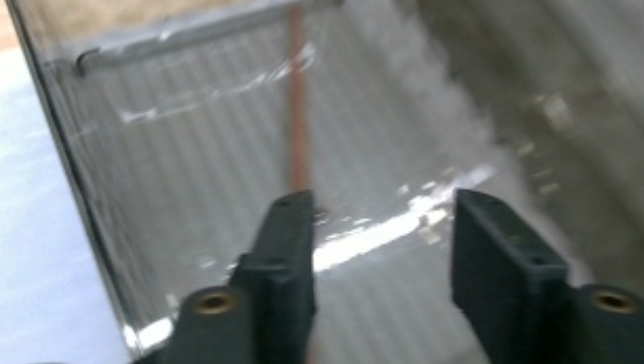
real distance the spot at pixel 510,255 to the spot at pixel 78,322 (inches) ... 6.9
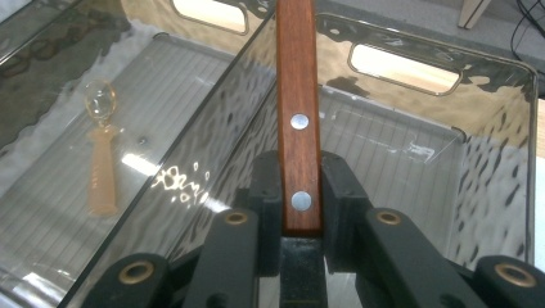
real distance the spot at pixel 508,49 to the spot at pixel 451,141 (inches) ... 53.1
